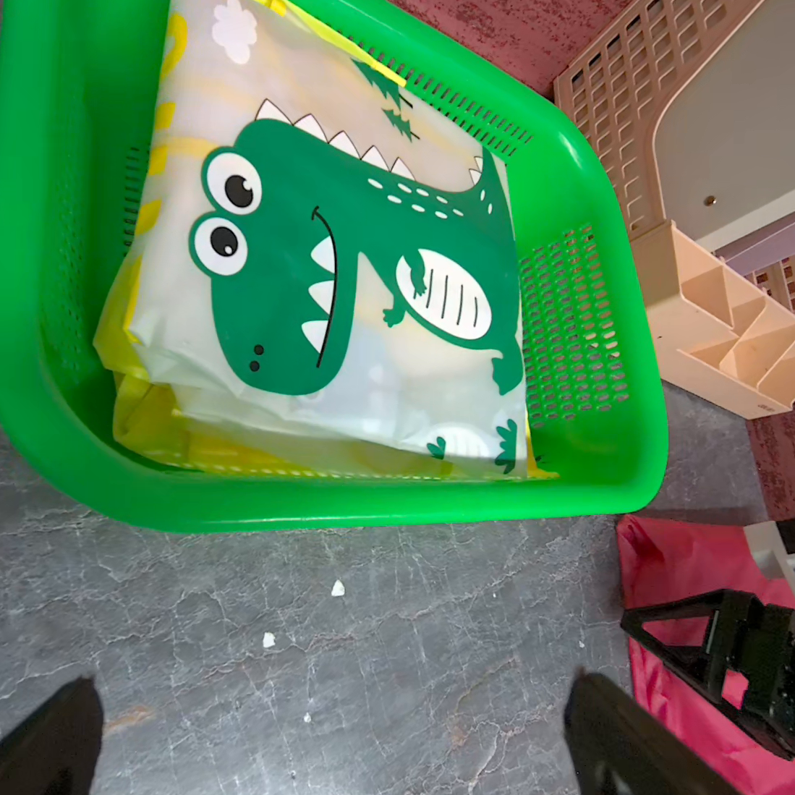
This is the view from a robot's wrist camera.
Getting the TCP in line with the green basket at [53, 399] takes 86 mm to the left and 27 mm up.
Distance from the claw tips to the red cloth at [680, 559] is estimated at 437 mm.
The fingertips would come level with the green basket at [53, 399] after a forward move of 73 mm.
